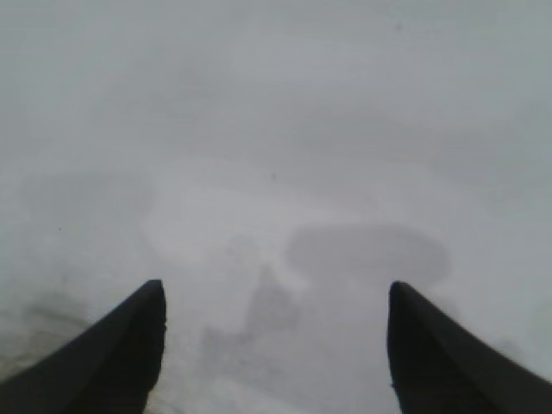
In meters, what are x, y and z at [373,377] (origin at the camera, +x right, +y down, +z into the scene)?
(0.052, 0.099, 0.245)

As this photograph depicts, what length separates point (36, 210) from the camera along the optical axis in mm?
313

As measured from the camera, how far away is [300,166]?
0.931 ft

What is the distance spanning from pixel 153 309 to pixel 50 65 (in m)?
0.310

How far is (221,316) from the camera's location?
26.9 cm

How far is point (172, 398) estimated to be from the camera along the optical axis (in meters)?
0.262

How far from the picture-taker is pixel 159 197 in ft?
0.976

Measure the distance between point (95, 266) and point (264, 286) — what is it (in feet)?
0.378

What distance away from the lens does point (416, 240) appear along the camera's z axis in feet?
0.847

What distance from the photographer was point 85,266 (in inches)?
11.61

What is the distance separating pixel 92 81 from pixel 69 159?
0.062 meters

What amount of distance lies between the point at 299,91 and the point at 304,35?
42 millimetres

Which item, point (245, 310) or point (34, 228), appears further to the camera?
point (34, 228)

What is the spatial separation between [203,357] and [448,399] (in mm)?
212

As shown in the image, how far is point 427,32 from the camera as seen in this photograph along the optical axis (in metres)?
0.290

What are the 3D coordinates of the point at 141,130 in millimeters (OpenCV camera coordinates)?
(-97, -47, 313)

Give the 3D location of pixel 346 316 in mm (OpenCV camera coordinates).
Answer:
(39, 69, 255)

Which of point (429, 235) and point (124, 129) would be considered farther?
point (124, 129)

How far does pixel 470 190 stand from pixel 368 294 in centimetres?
8.5

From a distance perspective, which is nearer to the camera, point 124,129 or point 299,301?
point 299,301

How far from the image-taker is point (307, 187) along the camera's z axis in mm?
279
